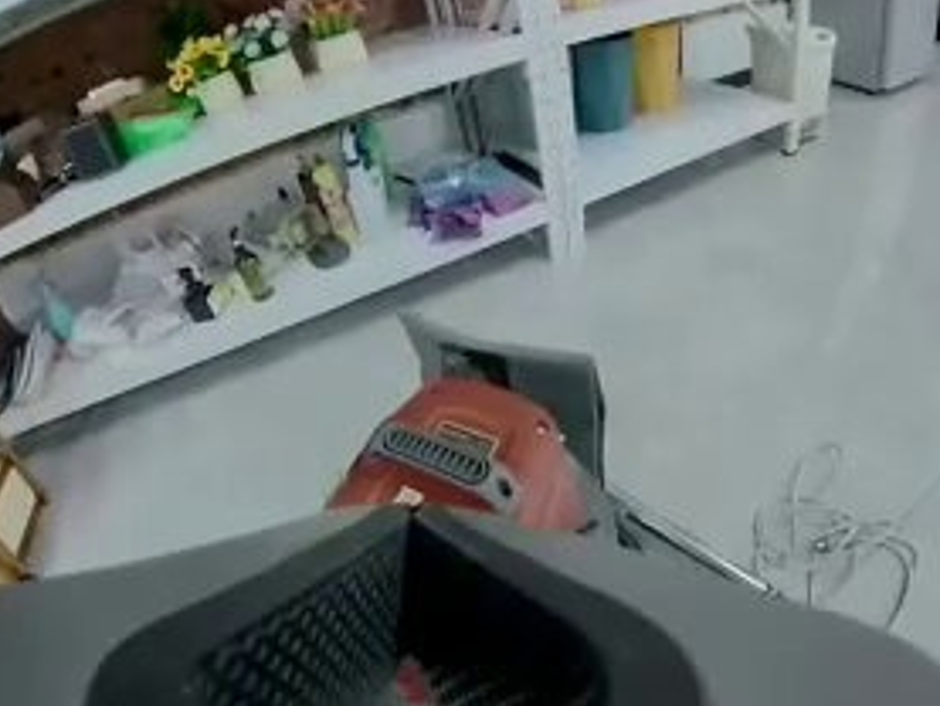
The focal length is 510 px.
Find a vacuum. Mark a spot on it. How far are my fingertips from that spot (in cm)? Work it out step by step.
Where the fingertips would meet: at (388, 520), depth ~ 10.7 cm
Vacuum: at (480, 439), depth ~ 43.9 cm
Ahead = object depth - fingertip depth = 43.9 - 10.7 = 33.2 cm
Right of the fingertips ~ 6.0 cm
Down from the fingertips ~ 8.9 cm
Distance = sqrt(ahead**2 + right**2 + down**2) = sqrt(33.2**2 + 6.0**2 + 8.9**2) = 34.9 cm
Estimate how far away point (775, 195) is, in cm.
135.0
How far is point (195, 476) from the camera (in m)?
1.027
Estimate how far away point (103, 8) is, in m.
1.230
